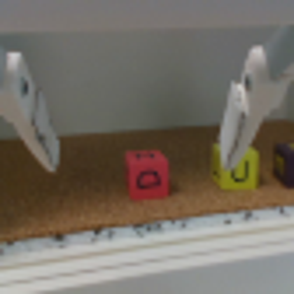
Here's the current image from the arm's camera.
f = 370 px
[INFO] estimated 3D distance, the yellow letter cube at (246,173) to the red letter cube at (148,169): 9.2 centimetres
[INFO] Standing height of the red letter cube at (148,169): 4.5 centimetres
